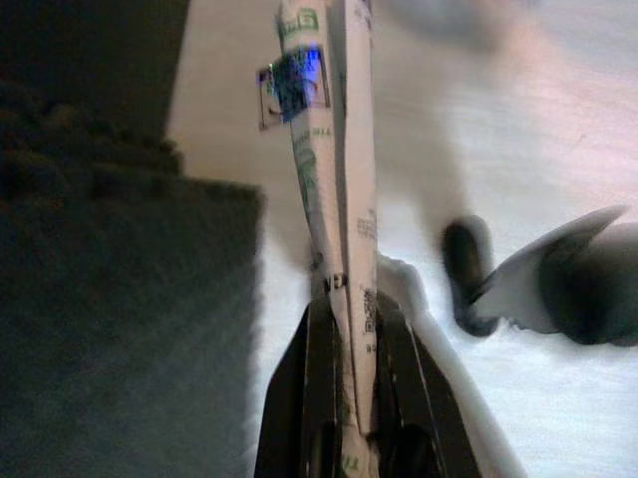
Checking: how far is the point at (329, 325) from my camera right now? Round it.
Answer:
Approximately 8 cm.
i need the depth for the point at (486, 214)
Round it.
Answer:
Approximately 65 cm.
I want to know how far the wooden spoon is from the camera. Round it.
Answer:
Can't see any wooden spoon.
